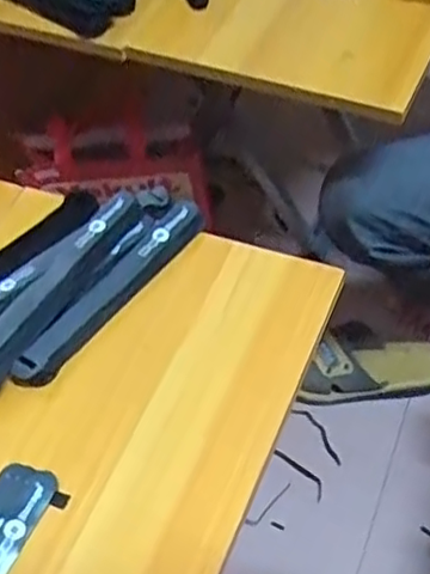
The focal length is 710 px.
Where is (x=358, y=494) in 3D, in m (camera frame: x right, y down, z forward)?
(0.204, 0.295, 0.964)

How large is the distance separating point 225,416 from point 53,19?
20.63 inches

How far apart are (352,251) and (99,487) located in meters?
0.459

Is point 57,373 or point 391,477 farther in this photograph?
point 391,477

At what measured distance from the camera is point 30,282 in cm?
56.4

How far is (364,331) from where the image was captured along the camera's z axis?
3.533 feet

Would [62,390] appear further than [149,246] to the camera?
No

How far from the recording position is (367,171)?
744mm

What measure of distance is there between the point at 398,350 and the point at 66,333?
0.647 meters

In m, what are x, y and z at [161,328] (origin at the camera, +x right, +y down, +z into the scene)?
(-0.039, 0.033, 0.532)

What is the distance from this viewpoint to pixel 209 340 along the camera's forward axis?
1.704ft

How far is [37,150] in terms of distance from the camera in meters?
1.035

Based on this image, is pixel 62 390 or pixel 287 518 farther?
pixel 287 518

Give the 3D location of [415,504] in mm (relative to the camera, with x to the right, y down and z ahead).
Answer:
(281, 305, 947)

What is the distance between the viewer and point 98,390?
51.4 centimetres

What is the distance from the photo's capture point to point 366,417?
1012 mm

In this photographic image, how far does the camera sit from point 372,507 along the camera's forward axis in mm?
955

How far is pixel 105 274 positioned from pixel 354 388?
1.856 feet

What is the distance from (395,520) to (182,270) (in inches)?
22.68

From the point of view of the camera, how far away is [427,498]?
0.949 meters

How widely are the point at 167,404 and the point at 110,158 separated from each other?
59.6 cm

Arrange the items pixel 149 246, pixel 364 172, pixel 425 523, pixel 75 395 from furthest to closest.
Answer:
pixel 425 523 > pixel 364 172 > pixel 149 246 > pixel 75 395

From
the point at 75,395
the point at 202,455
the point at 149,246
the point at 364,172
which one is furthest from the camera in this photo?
the point at 364,172
